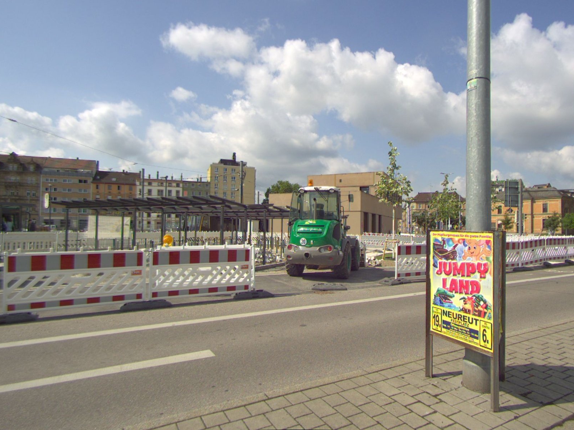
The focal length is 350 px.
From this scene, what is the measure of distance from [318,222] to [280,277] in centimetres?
187

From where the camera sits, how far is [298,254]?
9885mm

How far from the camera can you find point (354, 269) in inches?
468

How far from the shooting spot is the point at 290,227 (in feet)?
33.3

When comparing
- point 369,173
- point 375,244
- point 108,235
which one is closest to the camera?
point 108,235

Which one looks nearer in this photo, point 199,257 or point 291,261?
point 199,257

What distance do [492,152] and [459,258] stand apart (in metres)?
0.84

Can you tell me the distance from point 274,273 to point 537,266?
10189 mm

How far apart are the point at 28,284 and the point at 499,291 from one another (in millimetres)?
12074

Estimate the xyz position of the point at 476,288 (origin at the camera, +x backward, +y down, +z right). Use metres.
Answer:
(-8.29, 1.68, 4.55)

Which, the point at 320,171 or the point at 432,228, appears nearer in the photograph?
the point at 432,228

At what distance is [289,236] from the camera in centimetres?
1018

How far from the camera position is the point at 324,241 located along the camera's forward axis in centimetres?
973

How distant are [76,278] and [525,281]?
508 inches

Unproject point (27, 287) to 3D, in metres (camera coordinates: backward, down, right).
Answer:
(-8.31, 1.60, -5.94)

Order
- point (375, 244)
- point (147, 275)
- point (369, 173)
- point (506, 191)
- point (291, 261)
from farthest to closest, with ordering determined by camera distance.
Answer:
point (369, 173), point (506, 191), point (375, 244), point (147, 275), point (291, 261)

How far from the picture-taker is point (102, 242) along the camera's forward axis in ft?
63.8

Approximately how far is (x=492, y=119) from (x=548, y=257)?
1626 centimetres

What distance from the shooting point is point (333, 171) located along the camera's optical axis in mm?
40953

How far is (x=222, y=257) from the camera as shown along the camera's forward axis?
7565mm

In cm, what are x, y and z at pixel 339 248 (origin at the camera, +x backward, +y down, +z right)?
(-1014, 92, 152)

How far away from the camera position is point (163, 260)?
698cm
